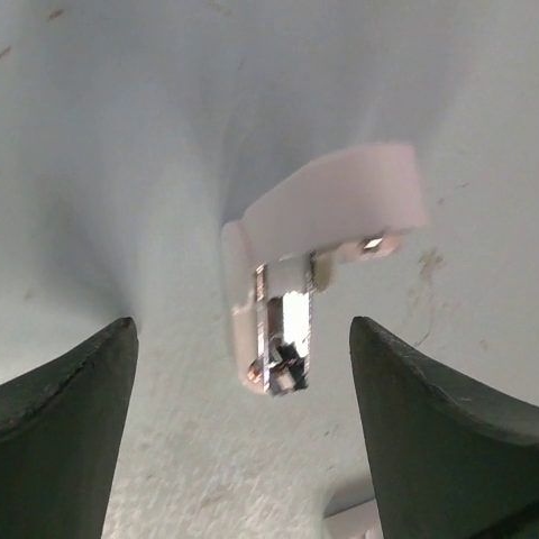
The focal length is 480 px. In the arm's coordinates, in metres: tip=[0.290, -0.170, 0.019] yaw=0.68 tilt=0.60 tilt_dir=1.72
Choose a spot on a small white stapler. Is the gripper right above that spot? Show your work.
Small white stapler: at (282, 326)
Spot straight below the gripper: (241, 326)
Gap right in the image ≈ 0.011 m
Gap up in the image ≈ 0.001 m
Image right, in the arm's axes = (cos(yaw), sin(yaw)) = (cos(0.68), sin(0.68)) = (0.778, 0.629)
Image up, in the arm's axes = (-sin(yaw), cos(yaw)) = (-0.629, 0.778)
Move = gap right · image right + gap up · image up = 0.011 · (0.778, 0.629) + 0.001 · (-0.629, 0.778) = (0.008, 0.008) m
New position = tip + move = (0.290, -0.170) + (0.008, 0.008) = (0.298, -0.162) m
Distance to move = √(0.008² + 0.008²) = 0.011 m
Lined up (within 0.02 m)? 0.011 < 0.02, so yes
